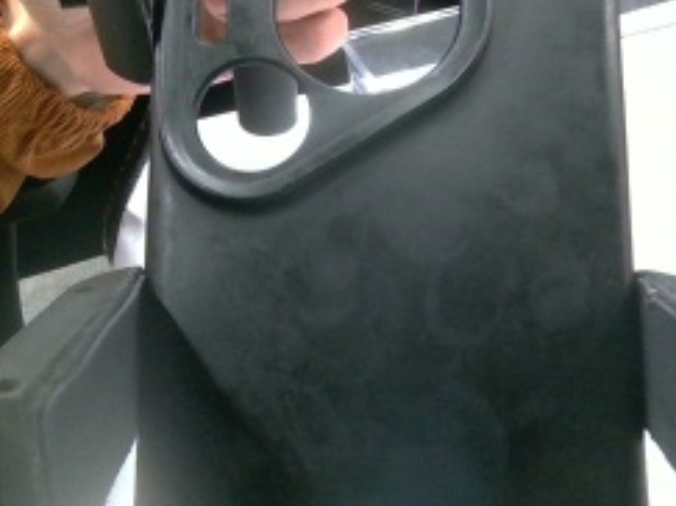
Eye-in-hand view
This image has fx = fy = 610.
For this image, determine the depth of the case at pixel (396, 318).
~0.083 meters
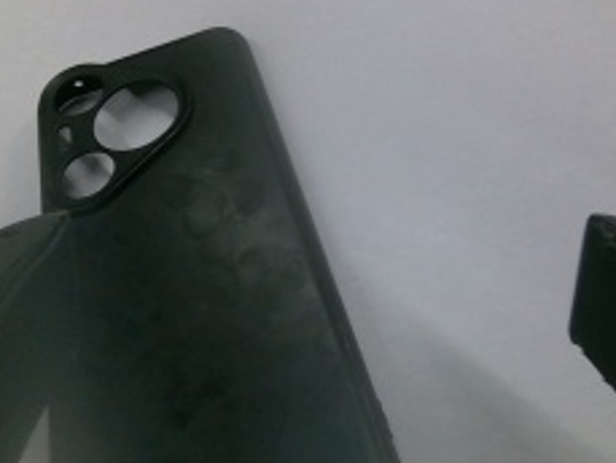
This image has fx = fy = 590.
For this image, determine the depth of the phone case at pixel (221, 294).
~0.152 meters
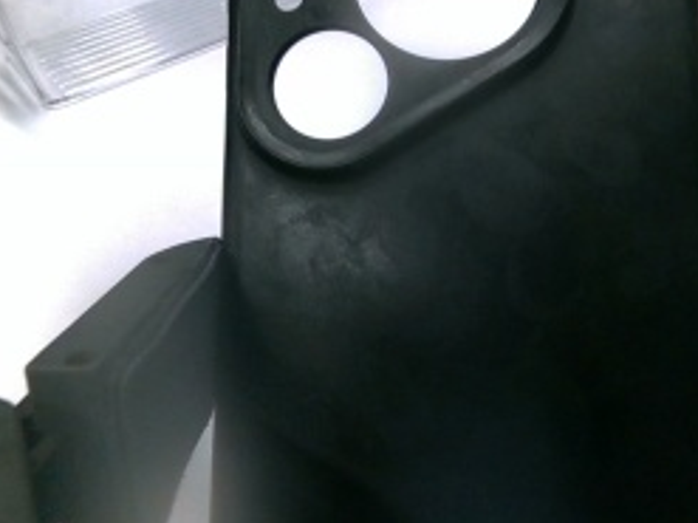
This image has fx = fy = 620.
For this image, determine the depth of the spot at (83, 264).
~0.239 meters
